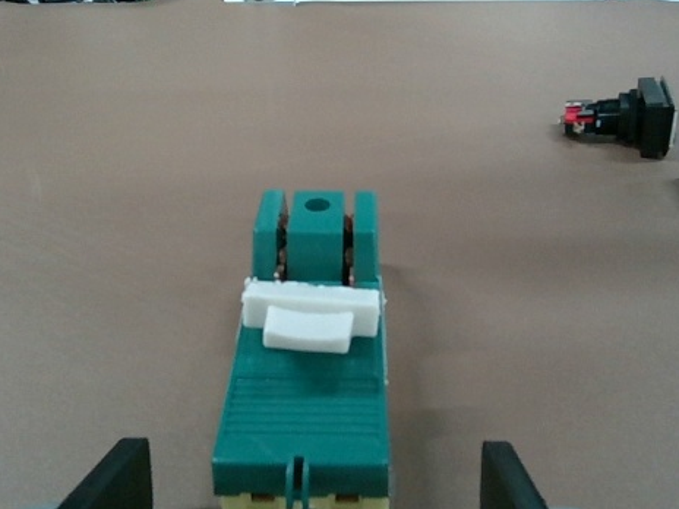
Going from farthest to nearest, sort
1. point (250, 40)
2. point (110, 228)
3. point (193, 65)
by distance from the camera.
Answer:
1. point (250, 40)
2. point (193, 65)
3. point (110, 228)

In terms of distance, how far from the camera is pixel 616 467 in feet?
0.537

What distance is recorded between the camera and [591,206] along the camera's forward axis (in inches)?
11.22

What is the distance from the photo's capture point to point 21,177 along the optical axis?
12.32 inches

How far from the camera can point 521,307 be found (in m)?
0.223

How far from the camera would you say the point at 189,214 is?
0.281m

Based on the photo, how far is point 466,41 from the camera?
0.530m

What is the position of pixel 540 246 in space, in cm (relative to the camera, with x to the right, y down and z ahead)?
(9.2, -0.4, 25.7)

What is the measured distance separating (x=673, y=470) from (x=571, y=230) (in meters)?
0.130

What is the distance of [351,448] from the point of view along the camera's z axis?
0.137m

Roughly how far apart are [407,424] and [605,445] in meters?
0.060

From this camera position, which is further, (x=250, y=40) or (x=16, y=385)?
(x=250, y=40)

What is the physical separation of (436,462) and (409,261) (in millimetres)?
102

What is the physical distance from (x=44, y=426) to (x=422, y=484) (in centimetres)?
11.8

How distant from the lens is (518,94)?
1.370 ft

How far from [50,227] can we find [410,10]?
49.0 cm

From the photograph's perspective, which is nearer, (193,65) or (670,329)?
(670,329)

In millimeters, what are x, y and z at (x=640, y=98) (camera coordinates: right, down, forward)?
(180, -93, 335)

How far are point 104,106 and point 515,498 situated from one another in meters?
0.377

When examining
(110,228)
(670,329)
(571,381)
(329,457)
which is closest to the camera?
(329,457)

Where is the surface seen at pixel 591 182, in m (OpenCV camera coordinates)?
(0.138, -0.040, 0.307)

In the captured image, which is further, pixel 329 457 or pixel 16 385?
pixel 16 385

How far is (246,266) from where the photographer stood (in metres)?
0.246
